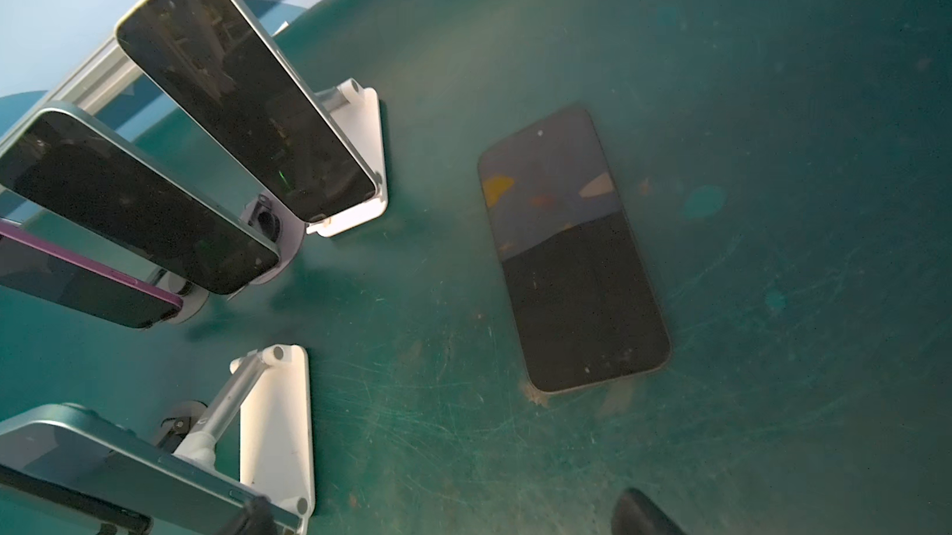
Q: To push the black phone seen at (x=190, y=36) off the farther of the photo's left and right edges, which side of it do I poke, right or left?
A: Left
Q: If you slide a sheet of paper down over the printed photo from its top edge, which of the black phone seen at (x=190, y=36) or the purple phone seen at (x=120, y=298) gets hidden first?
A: The black phone
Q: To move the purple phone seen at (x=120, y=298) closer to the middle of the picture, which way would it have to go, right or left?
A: Right
